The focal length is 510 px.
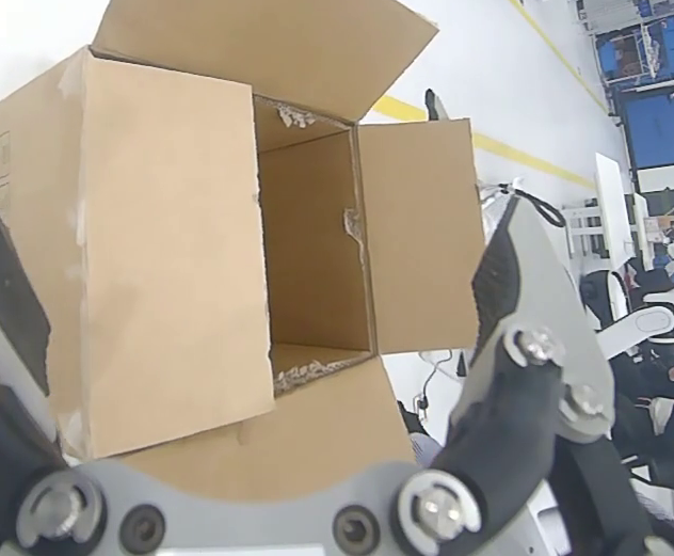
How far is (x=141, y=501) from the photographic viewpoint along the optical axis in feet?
0.216

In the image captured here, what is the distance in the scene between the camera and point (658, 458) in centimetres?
382.8

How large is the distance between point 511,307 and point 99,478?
7.3 cm

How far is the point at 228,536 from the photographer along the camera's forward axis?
65 mm

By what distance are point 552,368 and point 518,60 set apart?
489.9cm

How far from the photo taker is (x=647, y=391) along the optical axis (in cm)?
376.9

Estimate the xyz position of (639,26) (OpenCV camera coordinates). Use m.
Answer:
(4.242, -3.455, 7.027)

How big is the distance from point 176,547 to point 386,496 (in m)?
0.026

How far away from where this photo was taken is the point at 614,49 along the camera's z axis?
7.181 metres

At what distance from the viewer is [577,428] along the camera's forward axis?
91 millimetres

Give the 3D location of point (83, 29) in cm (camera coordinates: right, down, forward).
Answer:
(-24.0, -23.3, 42.7)

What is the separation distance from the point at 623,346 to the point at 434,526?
11.793 ft

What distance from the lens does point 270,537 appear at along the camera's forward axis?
6.5cm

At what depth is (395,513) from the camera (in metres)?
0.069

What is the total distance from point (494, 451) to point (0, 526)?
66mm

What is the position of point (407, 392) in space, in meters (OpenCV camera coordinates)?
(0.290, 0.469, 2.332)

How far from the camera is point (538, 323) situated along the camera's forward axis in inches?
3.78
